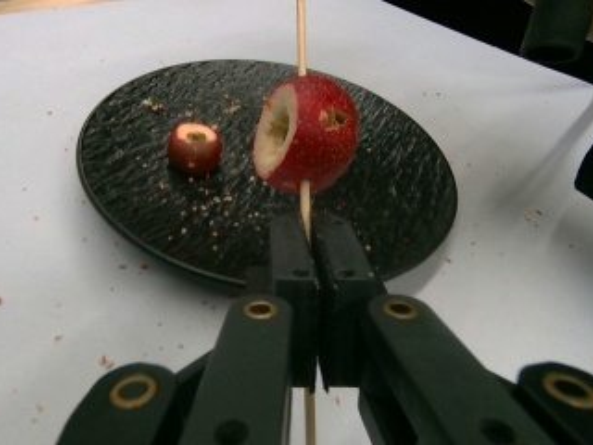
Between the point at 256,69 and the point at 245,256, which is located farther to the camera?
the point at 256,69

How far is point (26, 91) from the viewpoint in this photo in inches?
10.20

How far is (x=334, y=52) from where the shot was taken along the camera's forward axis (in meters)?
0.400

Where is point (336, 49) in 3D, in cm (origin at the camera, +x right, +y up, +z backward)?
(3.9, 17.5, -40.9)

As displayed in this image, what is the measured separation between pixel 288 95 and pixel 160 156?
150 millimetres

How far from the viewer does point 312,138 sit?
85 millimetres

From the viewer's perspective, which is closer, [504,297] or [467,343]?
[467,343]

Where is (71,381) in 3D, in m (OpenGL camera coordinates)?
(-0.081, -0.057, -0.138)

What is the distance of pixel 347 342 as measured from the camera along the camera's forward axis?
78mm

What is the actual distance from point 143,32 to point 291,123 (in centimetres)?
34.1

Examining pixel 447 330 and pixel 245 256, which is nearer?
pixel 447 330

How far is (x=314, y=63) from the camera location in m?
0.373

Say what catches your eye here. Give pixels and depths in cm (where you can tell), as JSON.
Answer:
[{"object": "red cored fruit", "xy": [308, 136], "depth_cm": 8.5}, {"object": "thin wooden skewer", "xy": [301, 32]}, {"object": "black round plate", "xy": [391, 193], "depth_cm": 23.1}, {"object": "smaller red fruit", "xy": [195, 149], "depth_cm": 20.6}]

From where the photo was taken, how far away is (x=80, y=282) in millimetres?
167

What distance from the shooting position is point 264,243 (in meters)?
0.188

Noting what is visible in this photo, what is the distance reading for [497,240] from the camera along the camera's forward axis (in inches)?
9.43

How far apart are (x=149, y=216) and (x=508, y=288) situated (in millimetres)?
182

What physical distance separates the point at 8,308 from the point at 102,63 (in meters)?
0.223
